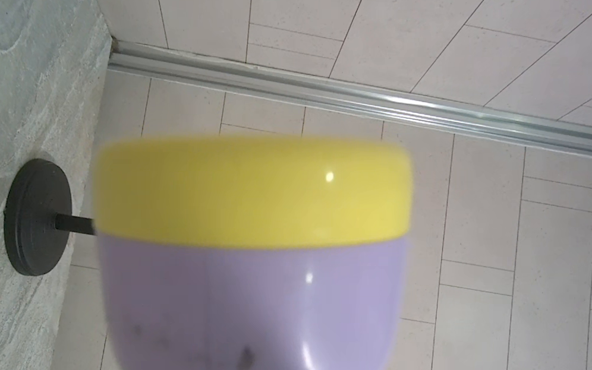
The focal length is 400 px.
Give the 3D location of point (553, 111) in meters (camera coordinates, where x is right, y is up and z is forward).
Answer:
(0.388, 0.096, 0.691)

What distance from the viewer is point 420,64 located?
617mm

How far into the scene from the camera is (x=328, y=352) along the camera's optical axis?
0.059 meters

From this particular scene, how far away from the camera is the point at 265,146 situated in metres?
0.054

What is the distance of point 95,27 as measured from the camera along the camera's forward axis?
1.678 ft

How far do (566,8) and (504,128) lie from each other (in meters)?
0.216

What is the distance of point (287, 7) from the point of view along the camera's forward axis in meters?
0.544

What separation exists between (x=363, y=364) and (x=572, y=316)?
0.764 m

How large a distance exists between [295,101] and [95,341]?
1.504 ft

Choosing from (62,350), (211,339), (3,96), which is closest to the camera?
(211,339)

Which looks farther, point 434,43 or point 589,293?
point 589,293

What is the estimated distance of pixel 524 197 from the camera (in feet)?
2.313

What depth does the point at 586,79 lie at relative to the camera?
623mm

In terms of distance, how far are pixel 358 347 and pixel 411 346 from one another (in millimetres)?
607

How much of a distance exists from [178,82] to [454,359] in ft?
1.932

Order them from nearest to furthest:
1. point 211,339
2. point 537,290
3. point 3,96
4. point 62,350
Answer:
point 211,339, point 3,96, point 62,350, point 537,290

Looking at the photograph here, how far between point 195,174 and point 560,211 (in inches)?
31.26

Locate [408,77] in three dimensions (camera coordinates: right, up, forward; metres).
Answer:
(0.159, 0.139, 0.643)

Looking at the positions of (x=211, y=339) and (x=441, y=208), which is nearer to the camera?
(x=211, y=339)

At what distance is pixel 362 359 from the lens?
2.46 inches

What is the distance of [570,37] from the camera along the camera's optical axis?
0.555 m

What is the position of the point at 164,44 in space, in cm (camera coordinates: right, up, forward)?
(-20.0, 19.0, 61.7)
